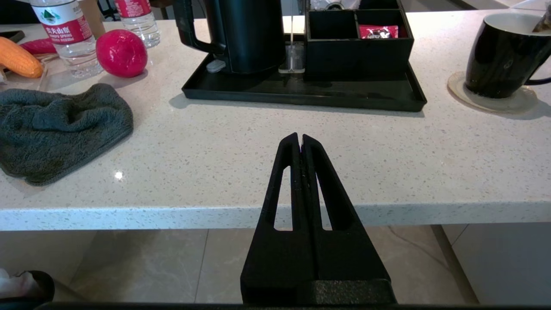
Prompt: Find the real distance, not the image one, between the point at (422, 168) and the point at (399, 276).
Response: Roughly 92.4 cm.

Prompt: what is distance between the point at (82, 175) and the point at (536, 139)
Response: Roughly 56.6 cm.

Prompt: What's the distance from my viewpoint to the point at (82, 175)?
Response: Roughly 33.3 cm.

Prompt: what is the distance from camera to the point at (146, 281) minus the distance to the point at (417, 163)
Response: Roughly 78.9 cm.

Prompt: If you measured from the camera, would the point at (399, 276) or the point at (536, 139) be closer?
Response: The point at (536, 139).

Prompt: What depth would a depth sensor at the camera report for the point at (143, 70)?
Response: Roughly 52.4 cm.

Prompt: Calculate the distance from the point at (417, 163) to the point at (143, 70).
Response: Roughly 49.2 cm.

